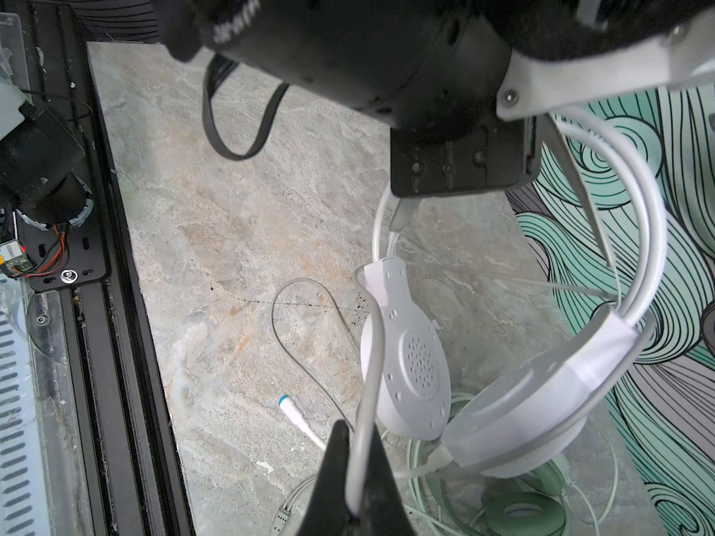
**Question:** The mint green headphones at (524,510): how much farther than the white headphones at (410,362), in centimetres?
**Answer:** 18.4

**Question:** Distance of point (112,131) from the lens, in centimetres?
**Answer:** 41.9

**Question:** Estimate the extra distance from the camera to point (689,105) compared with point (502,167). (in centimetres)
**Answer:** 31.3

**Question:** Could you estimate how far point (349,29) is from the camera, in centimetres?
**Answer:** 6.8

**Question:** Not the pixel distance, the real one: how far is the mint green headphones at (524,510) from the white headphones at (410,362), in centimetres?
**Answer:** 35.6

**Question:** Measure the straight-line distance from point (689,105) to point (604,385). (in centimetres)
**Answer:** 52.9

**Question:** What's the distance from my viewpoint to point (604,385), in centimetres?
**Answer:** 16.4

